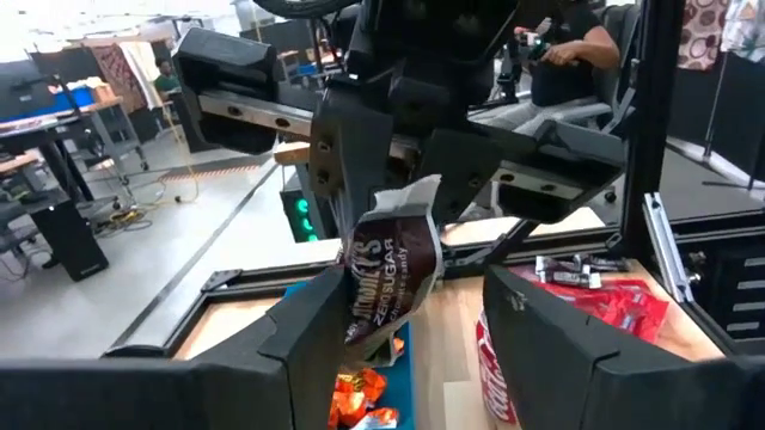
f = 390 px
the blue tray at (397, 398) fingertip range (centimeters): 40
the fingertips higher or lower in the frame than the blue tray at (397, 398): higher
